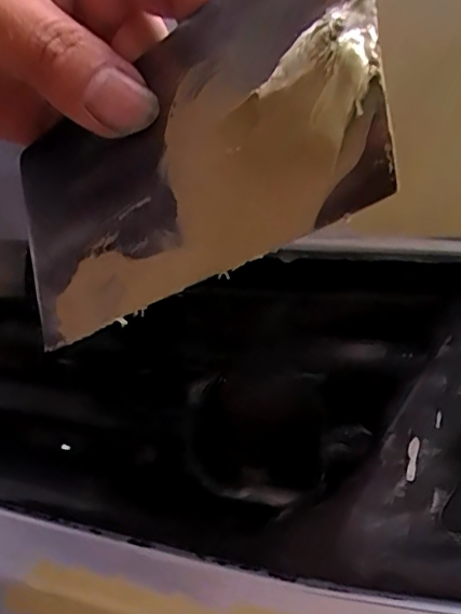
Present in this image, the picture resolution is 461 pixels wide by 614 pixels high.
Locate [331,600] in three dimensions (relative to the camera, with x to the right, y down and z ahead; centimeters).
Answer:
(4.5, 12.9, 27.2)

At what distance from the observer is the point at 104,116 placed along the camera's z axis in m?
0.184

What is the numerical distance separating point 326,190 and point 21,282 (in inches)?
9.79

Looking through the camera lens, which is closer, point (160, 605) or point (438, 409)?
point (438, 409)

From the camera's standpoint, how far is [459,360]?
0.250 metres

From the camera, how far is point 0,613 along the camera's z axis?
358 mm

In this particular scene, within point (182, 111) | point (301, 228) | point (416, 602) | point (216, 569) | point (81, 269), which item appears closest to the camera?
point (301, 228)

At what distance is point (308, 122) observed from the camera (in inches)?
5.72

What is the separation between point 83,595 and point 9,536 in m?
0.059

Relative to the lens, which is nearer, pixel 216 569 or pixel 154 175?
pixel 154 175

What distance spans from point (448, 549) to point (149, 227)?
7.40 inches

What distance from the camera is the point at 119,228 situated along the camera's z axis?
19.2 centimetres

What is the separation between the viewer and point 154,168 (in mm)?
183

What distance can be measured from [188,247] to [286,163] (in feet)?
0.125

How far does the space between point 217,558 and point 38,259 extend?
170 millimetres

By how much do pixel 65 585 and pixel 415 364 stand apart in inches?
8.37

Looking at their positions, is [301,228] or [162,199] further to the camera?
[162,199]

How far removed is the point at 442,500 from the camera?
26.2 centimetres

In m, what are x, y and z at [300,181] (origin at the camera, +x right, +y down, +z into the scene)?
(0.017, -0.030, 0.152)

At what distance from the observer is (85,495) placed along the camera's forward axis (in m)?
0.334

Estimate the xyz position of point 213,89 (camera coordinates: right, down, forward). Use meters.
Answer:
(-0.005, -0.059, 0.172)

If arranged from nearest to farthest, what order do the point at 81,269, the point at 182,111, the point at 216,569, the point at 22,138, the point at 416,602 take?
the point at 182,111, the point at 81,269, the point at 22,138, the point at 416,602, the point at 216,569

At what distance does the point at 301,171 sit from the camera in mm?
151
